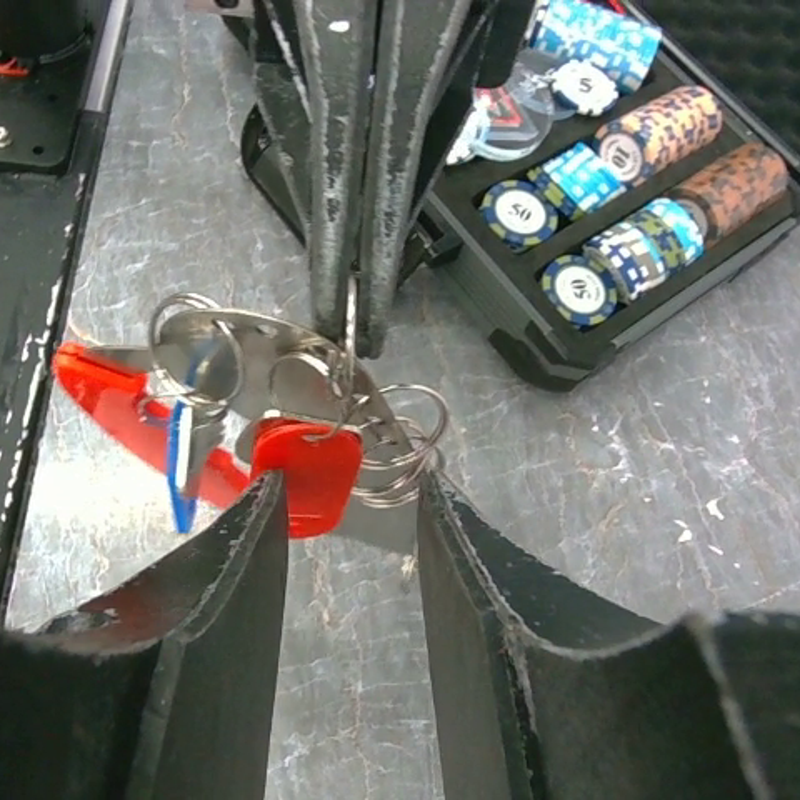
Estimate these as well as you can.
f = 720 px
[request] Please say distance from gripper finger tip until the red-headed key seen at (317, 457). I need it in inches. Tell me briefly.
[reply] Estimated at 0.4 in.
